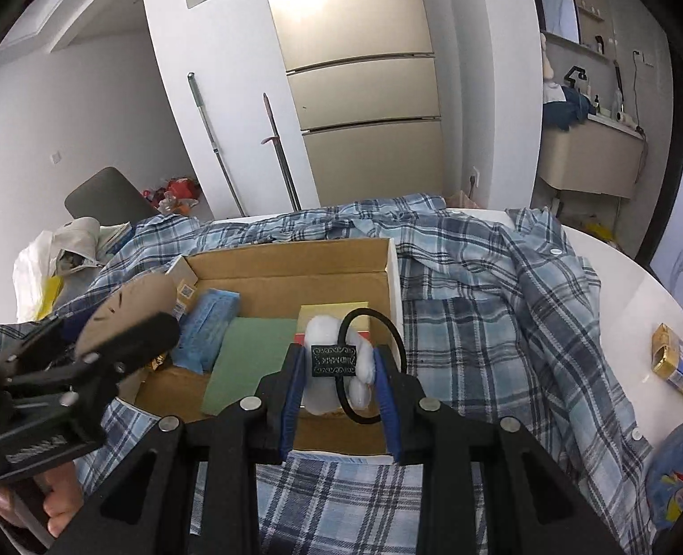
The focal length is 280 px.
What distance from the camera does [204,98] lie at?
122.3 cm

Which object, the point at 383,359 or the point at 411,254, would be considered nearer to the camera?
the point at 383,359

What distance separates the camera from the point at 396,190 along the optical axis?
1054mm

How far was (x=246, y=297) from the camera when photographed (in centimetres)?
27.0

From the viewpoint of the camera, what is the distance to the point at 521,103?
2.497ft

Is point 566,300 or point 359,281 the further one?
point 359,281

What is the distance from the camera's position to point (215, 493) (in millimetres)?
42

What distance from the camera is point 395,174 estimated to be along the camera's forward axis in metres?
1.007

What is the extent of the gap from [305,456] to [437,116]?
1.040 metres

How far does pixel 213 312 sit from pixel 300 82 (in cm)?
91.4

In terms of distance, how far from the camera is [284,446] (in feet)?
0.221

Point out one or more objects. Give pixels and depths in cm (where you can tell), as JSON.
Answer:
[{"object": "white round table", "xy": [626, 268]}, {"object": "small gold pack", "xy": [671, 358]}, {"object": "green sheet", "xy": [246, 358], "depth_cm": 20.8}, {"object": "blue packet", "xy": [211, 327], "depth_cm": 21.9}, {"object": "blue plaid shirt", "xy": [493, 304], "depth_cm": 21.2}, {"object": "white fluffy hair tie", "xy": [323, 332]}]

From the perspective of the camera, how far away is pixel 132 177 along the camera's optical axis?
2140mm

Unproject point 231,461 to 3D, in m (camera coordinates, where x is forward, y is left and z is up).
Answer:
(0.053, 0.027, -0.046)

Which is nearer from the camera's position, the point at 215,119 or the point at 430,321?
the point at 430,321

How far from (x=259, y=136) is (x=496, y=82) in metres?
1.272

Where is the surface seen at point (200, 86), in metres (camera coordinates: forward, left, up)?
(1.168, 0.816, 1.127)

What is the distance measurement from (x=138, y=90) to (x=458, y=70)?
3184mm
